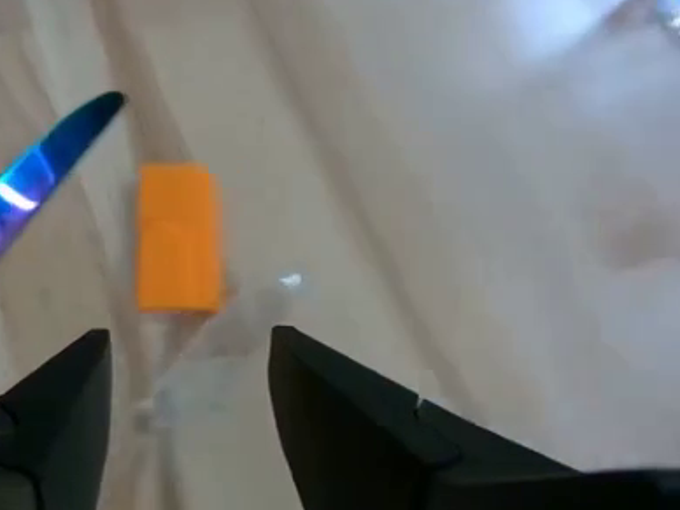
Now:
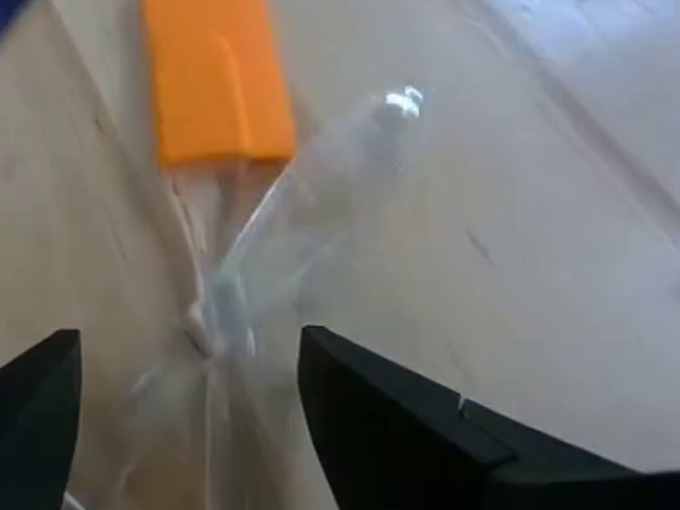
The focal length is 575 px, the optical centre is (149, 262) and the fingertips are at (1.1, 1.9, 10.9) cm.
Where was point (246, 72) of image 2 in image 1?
[195, 254]
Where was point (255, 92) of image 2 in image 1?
[198, 268]
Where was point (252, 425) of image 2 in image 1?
[174, 480]
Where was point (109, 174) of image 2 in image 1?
[106, 309]
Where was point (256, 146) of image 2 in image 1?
[195, 303]
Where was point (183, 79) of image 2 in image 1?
[156, 256]
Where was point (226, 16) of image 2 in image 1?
[191, 209]
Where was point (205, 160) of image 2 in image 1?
[164, 310]
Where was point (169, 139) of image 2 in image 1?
[143, 292]
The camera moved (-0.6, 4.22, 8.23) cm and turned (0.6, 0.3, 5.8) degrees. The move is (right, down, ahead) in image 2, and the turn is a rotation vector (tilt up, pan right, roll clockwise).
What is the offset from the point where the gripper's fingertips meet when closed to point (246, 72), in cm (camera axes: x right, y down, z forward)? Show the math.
Same point in image 1: (195, 254)
Lens distortion: small
Corrected for the turn = (195, 254) rotated by (-0.6, -0.3, -5.8) degrees = (191, 256)
Shift in y = 256 − 72 = 184 px
Pixels from centre = 256 − 262 = -6 px
Depth = (focal length × move down − pixels from centre × move ahead) / shift = (575 × 4.22 − (-6) × 8.23) / 184 = (2426.5 − (-49.38)) / 184 = 2475.88 / 184 = 13.5 cm
Right of the camera = (x − centre x) × depth / focal length = (246 − 149) × 13.5 / 575 = 2.3 cm
Down from the camera = (y − centre y) × depth / focal length = (72 − 262) × 13.5 / 575 = -4.5 cm
From the fingertips = (right, down, depth) − fingertips = (2.3, -4.5, 13.5) − (1.1, 1.9, 10.9) = (1.2, -6.4, 2.6) cm
Between the fingers? no
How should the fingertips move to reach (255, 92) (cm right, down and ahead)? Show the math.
Same point in image 1: (198, 268)
Lens distortion: small
Corrected for the turn = (198, 268) rotated by (-0.6, -0.3, -5.8) degrees = (196, 269)
Shift in y = 269 − 92 = 177 px
Pixels from centre = 269 − 262 = 7 px
Depth = (focal length × move down − pixels from centre × move ahead) / shift = (575 × 4.22 − 7 × 8.23) / 177 = (2426.5 − 57.61) / 177 = 2368.89 / 177 = 13.4 cm
Right of the camera = (x − centre x) × depth / focal length = (255 − 149) × 13.4 / 575 = 2.5 cm
Down from the camera = (y − centre y) × depth / focal length = (92 − 262) × 13.4 / 575 = -4.0 cm
From the fingertips = (right, down, depth) − fingertips = (2.5, -4.0, 13.4) − (1.1, 1.9, 10.9) = (1.4, -5.9, 2.5) cm
Between the fingers? no
